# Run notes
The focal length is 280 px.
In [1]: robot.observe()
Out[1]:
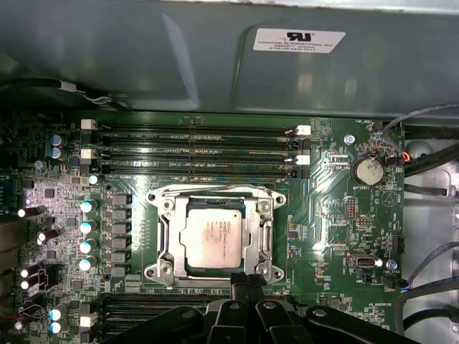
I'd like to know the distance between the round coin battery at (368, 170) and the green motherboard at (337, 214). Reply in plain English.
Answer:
Roughly 40 millimetres.
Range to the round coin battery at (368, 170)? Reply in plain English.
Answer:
I'd estimate 208 millimetres.
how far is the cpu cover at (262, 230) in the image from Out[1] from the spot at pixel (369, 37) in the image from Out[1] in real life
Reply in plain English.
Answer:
About 142 millimetres apart.
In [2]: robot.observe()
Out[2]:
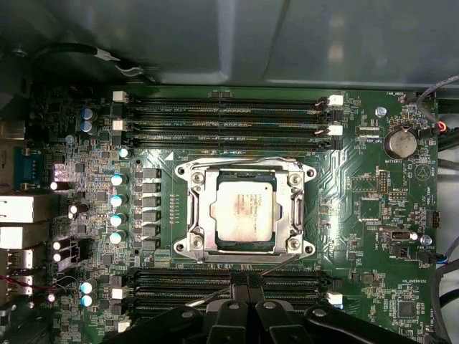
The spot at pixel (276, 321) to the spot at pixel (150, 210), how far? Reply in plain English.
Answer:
approx 131 millimetres
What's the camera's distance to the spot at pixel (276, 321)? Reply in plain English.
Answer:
It's 100 millimetres away.
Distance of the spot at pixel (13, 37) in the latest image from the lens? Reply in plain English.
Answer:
I'd say 142 millimetres.
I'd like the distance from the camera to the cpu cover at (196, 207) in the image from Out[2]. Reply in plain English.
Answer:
Estimated at 203 millimetres.
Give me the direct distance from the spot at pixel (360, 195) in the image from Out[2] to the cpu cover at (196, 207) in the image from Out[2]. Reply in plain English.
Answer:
I get 121 millimetres.
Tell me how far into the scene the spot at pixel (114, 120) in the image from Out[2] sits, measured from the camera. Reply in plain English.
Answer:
189 millimetres, roughly.
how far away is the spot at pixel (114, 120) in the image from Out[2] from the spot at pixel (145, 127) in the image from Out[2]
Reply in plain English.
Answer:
~22 millimetres
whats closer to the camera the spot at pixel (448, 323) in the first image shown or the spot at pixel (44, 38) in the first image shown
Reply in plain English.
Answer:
Should be the spot at pixel (44, 38) in the first image shown.
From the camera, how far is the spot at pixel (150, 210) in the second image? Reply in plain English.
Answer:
Its depth is about 205 millimetres.
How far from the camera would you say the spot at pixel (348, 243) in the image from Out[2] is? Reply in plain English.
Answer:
Close to 209 millimetres.
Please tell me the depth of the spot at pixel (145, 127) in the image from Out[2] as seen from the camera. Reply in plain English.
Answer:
It's roughly 204 millimetres from the lens.
